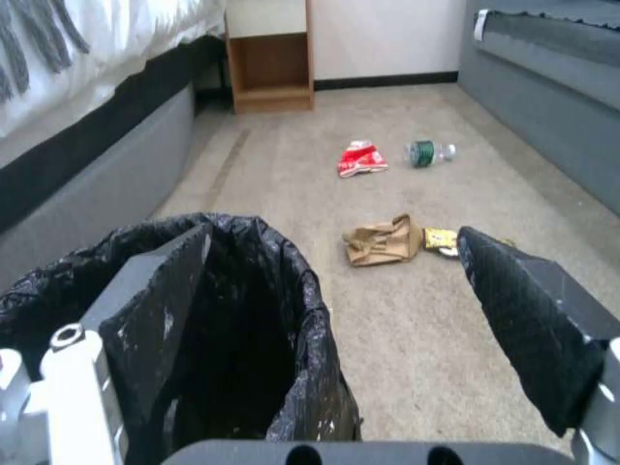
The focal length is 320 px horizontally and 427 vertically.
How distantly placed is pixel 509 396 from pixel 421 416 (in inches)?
5.58

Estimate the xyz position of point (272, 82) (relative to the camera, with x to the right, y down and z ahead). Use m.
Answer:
(-0.223, -0.647, 1.775)

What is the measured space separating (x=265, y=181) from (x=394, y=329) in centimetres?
62.4

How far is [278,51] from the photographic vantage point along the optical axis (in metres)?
1.726

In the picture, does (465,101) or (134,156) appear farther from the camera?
(465,101)

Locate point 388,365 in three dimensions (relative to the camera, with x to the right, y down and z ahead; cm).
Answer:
(12.7, 16.3, 53.0)

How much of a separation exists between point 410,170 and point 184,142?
2.662 ft

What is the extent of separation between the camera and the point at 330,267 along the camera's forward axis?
0.722 meters

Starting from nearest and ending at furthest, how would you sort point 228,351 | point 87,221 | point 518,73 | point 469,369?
point 228,351
point 469,369
point 87,221
point 518,73

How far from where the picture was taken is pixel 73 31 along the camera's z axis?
57.1cm

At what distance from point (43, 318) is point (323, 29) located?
69.49 inches

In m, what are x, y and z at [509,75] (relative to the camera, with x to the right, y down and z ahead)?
(0.756, -0.461, 1.200)

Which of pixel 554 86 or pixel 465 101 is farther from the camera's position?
pixel 465 101

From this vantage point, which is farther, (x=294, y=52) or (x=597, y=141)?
(x=294, y=52)

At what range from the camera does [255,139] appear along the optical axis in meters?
1.345

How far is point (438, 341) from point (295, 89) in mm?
1314

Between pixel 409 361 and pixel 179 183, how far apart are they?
0.880 metres

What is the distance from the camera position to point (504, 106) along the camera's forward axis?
1256mm

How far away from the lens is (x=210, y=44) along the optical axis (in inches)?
58.09

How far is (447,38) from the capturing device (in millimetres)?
1738

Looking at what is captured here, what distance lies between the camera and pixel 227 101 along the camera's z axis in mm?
1827

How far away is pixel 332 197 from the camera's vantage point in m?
0.951

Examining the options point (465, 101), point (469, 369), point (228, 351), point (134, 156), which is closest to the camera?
point (228, 351)
